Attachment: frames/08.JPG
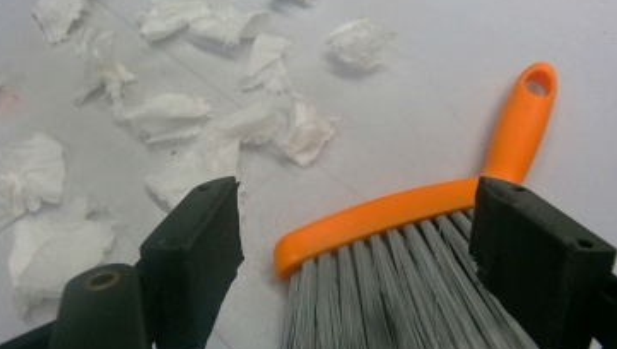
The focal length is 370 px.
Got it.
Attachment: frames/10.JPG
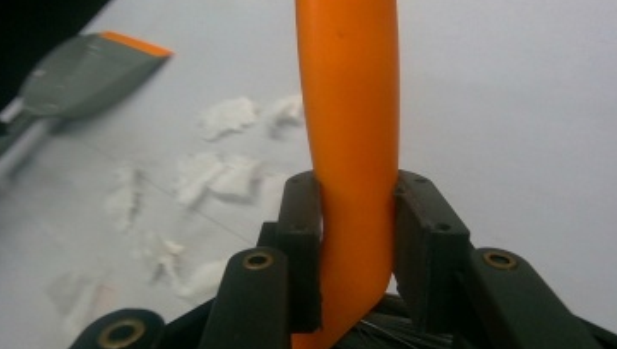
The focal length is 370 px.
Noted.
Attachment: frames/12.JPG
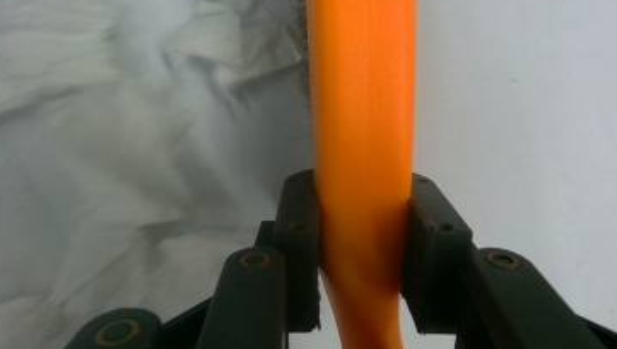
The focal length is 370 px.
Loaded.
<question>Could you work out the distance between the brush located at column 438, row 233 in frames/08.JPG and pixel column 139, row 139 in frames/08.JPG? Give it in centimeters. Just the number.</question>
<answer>16.3</answer>
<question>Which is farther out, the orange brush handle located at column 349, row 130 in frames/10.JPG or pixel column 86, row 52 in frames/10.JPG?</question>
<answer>pixel column 86, row 52 in frames/10.JPG</answer>
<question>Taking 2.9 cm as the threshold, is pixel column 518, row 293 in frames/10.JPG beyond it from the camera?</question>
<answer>yep</answer>
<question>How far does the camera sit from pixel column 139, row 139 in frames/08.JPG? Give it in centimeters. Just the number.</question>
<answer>20.6</answer>
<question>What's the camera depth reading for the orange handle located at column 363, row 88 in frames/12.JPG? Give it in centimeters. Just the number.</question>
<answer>8.0</answer>
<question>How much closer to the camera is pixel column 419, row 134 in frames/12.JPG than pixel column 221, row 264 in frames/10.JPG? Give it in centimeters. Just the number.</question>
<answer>8.8</answer>
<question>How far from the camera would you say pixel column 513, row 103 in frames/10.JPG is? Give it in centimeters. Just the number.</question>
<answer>23.6</answer>
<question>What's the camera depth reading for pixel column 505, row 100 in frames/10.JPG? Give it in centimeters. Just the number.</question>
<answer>24.0</answer>
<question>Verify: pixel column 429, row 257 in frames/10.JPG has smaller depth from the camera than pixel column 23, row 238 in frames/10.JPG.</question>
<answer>yep</answer>
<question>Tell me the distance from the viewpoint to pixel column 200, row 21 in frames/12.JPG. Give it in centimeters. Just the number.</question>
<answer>13.0</answer>
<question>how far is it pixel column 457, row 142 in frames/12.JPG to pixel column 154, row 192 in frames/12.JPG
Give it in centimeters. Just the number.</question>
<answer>12.7</answer>
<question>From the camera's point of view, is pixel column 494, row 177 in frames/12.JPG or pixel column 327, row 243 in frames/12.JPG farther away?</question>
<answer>pixel column 494, row 177 in frames/12.JPG</answer>
